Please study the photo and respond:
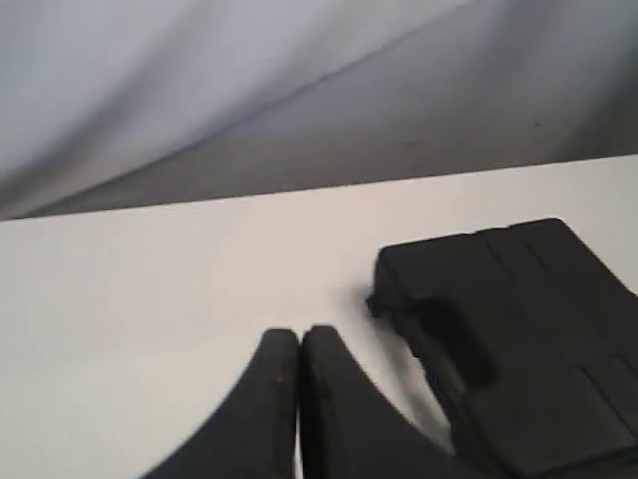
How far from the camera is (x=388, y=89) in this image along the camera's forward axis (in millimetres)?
1047

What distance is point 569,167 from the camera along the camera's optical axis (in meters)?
0.864

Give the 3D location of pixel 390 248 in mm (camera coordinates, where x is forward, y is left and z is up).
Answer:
(651, -72, -9)

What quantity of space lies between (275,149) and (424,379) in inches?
23.44

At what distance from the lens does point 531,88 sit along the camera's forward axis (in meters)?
1.116

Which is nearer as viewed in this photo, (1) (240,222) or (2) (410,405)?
(2) (410,405)

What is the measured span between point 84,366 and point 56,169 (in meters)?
0.497

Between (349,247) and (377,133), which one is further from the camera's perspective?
(377,133)

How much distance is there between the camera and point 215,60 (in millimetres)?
939

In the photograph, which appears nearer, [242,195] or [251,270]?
[251,270]

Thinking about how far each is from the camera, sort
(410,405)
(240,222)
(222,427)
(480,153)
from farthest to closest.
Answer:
1. (480,153)
2. (240,222)
3. (410,405)
4. (222,427)

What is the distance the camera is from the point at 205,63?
93.6cm

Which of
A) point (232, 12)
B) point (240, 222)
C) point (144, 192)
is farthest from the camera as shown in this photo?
point (144, 192)

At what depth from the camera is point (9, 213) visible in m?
1.022

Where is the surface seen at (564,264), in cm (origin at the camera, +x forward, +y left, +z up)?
(63.6, -23.7, -2.4)

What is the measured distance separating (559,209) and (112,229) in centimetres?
53.6

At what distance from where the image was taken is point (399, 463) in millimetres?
72

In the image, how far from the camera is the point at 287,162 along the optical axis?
1.095 meters

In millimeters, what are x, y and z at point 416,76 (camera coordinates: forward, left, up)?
(1044, -158, 264)

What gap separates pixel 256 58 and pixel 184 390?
55.5 cm

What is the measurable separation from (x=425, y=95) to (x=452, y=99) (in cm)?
5.0

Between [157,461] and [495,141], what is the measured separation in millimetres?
866

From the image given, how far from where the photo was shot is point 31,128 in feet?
3.074
